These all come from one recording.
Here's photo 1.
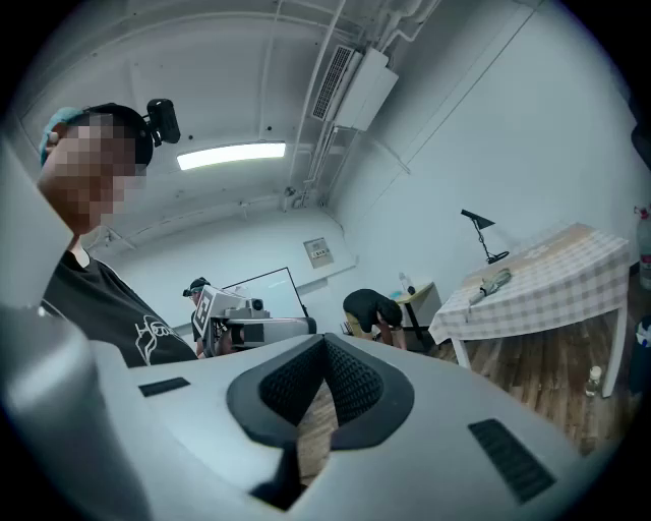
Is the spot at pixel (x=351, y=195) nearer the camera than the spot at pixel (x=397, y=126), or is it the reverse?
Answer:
the spot at pixel (x=397, y=126)
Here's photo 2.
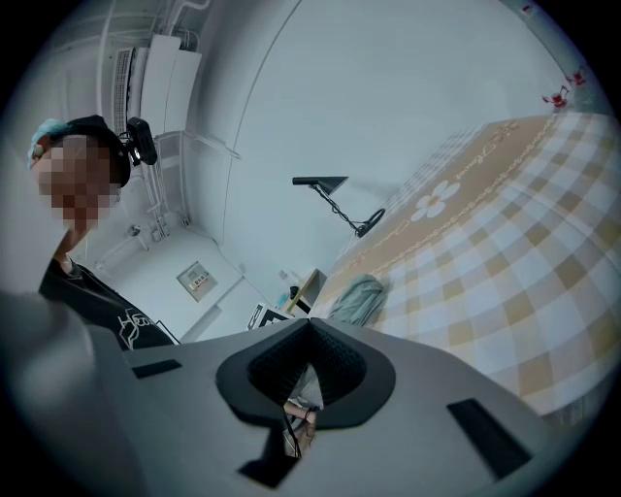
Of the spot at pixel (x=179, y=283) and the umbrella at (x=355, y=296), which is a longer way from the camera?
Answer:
the spot at pixel (x=179, y=283)
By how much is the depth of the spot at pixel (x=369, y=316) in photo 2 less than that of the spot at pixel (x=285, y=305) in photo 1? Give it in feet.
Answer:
5.5 ft
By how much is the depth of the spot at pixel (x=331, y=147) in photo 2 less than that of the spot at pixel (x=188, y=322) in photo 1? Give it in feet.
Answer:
3.0 ft
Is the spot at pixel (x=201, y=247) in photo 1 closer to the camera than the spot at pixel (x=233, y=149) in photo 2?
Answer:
no
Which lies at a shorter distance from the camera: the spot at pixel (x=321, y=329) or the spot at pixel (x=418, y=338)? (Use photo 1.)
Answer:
the spot at pixel (x=418, y=338)
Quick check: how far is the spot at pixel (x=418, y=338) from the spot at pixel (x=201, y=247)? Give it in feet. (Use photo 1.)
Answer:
12.2 ft
